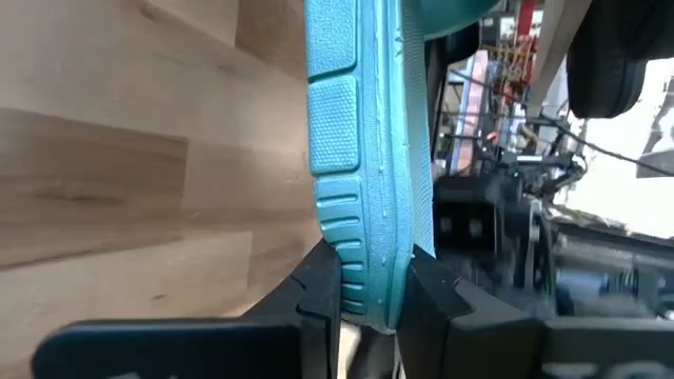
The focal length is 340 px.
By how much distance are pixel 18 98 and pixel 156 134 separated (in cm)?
4.1

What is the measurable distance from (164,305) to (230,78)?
104 mm

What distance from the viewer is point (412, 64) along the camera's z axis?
3.94 inches

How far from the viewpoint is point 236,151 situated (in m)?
0.168

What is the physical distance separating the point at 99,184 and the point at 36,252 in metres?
0.026

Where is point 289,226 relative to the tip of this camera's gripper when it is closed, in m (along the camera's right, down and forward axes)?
(-0.043, 0.003, 0.113)

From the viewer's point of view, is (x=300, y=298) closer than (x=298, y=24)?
Yes

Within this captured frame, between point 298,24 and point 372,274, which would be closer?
point 372,274

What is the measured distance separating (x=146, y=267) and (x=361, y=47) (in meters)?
0.114

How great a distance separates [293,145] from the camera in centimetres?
21.4

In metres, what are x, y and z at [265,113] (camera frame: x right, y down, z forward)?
(-0.040, -0.043, 0.184)

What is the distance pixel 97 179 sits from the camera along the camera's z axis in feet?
0.363

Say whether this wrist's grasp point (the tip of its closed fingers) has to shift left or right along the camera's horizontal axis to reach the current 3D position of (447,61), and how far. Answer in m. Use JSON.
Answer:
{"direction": "right", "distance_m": 0.136}

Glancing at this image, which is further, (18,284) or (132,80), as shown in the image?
(132,80)

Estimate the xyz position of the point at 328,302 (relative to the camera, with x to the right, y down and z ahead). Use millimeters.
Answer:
(-2, 21, 64)

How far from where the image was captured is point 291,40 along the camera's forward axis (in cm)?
19.5

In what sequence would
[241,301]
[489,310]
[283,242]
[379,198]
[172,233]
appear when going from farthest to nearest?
1. [283,242]
2. [241,301]
3. [172,233]
4. [379,198]
5. [489,310]

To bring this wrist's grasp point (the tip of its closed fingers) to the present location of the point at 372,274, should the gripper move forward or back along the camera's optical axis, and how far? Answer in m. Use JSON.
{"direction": "back", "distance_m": 0.024}

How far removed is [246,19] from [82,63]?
80 mm

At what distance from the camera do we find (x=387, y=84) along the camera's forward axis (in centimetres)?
8.5

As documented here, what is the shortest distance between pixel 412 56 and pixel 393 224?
0.171ft

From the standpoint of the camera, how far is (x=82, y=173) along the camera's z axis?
4.18 inches

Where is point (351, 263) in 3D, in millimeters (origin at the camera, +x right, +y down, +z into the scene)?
(3, 18, 87)

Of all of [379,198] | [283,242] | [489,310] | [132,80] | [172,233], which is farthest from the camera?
[283,242]

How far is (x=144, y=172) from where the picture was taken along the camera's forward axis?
12.5 centimetres

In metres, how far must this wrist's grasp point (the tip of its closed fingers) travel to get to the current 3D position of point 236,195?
0.090

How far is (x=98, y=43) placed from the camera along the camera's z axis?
0.105 metres
